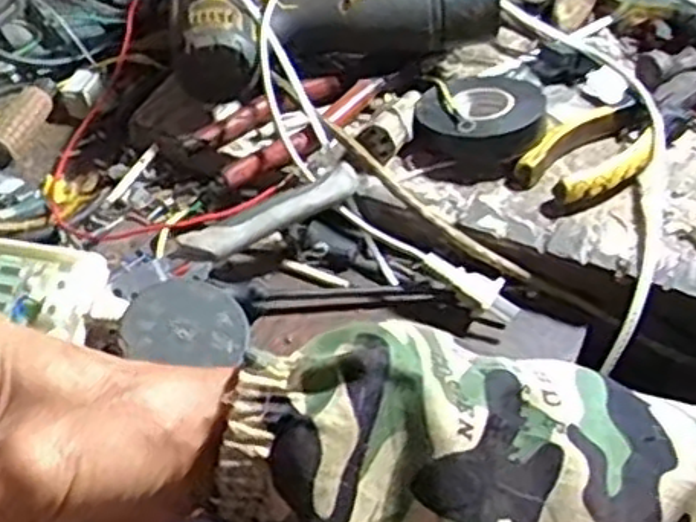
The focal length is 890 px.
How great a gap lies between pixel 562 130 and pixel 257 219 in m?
0.20

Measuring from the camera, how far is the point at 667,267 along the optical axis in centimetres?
46.9

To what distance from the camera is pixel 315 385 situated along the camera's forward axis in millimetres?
304

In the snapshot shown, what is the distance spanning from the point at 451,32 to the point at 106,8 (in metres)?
0.26

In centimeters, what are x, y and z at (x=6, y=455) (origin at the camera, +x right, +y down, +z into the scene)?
(-10.1, 5.7, 26.1)

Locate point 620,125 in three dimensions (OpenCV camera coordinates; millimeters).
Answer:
(165, -82, 542)

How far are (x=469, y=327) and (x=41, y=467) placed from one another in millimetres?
263

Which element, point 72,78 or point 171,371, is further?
point 72,78

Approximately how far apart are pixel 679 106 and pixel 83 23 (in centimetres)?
39.8

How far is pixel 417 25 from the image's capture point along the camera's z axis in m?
0.52

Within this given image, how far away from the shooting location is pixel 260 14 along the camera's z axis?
51.1cm

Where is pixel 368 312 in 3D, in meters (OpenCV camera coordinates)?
(0.011, 0.027, 0.474)

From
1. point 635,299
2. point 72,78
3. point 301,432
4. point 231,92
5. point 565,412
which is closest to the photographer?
point 301,432

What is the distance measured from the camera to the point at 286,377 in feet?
1.00

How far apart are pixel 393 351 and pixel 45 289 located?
0.20 metres

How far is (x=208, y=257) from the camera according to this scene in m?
0.45

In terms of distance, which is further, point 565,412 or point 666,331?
point 666,331

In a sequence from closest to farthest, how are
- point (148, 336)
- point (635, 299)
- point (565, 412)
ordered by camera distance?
point (565, 412)
point (148, 336)
point (635, 299)

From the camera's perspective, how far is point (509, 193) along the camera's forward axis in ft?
1.64

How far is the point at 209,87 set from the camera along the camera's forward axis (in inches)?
20.11

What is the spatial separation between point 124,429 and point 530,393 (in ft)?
0.49

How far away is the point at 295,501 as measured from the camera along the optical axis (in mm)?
284

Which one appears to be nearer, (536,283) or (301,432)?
(301,432)
